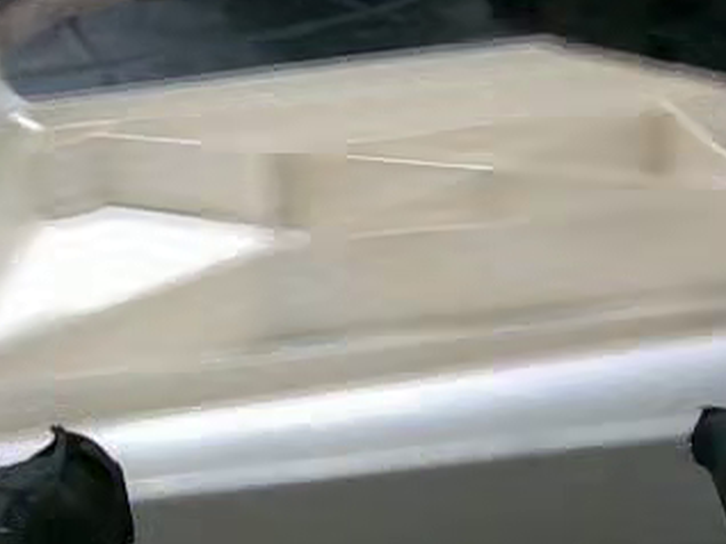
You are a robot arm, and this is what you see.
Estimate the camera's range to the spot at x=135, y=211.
34.0 centimeters
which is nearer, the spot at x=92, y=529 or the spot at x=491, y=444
The spot at x=92, y=529
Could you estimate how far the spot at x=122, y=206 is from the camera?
34.4 centimeters
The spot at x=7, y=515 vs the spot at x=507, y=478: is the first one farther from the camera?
No
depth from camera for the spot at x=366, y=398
17.8 centimeters
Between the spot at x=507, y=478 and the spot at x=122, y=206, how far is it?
22.1 centimeters
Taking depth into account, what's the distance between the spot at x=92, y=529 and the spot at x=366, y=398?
9.2 centimeters
